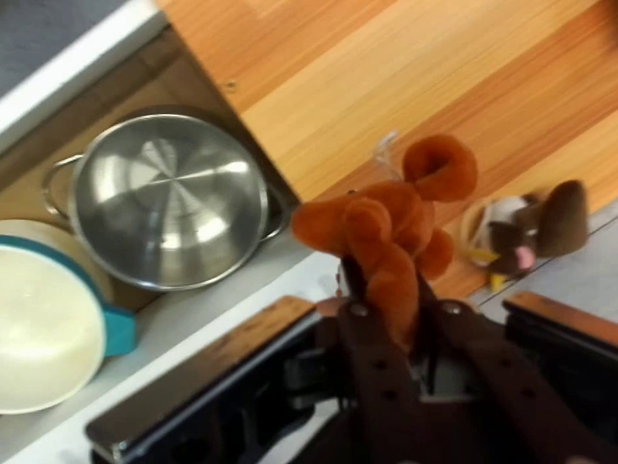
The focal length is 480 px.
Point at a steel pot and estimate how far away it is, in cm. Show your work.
Pixel: (170, 198)
Edges: (68, 202), (268, 202)
Apparent span = 268 - 68 = 200 px
Real span: about 12.3 cm
Distance from the camera = focal length * real span / apparent span = 480 * 12.3 / 200 = 29.5 cm
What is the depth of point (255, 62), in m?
0.245
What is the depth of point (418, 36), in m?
0.249
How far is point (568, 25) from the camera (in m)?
0.254
